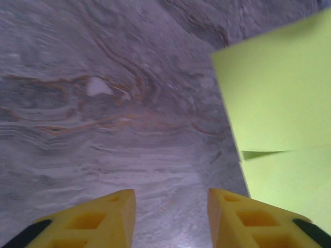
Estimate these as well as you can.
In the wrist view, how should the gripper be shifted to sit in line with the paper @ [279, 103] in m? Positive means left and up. (-0.087, +0.017)
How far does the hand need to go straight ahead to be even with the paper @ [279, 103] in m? 0.085
